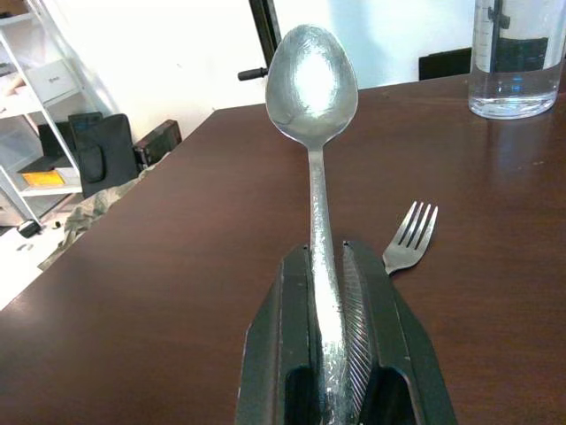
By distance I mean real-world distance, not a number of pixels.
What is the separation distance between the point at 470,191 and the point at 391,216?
0.193ft

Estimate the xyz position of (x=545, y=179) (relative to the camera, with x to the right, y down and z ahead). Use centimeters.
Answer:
(18.3, -2.0, 24.3)

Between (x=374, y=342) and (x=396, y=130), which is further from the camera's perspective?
(x=396, y=130)

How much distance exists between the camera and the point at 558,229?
0.672 feet

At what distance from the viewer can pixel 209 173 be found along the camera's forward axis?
396 millimetres

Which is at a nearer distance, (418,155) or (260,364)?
(260,364)

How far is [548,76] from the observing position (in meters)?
0.30

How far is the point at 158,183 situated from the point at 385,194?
261 millimetres

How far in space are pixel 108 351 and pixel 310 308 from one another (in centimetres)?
19.6

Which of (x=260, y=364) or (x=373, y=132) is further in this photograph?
(x=373, y=132)

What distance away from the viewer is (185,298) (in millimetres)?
242

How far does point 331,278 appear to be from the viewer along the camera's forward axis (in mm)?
88

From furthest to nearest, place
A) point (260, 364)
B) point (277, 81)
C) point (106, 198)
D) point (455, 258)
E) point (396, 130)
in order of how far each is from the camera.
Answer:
point (106, 198)
point (396, 130)
point (455, 258)
point (277, 81)
point (260, 364)

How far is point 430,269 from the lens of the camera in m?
0.21

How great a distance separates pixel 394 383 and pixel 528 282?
161 millimetres

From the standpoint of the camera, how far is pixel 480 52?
0.32 m

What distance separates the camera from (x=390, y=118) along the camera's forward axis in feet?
1.24

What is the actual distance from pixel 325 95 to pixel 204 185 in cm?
24.8

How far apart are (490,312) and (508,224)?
70 mm

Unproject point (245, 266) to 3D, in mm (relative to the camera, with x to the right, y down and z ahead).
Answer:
(-25, 41, 252)

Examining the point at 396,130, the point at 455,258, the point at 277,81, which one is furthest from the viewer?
the point at 396,130

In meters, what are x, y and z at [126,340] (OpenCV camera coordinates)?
(-0.097, 0.084, 0.225)

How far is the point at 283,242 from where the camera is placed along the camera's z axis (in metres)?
0.26
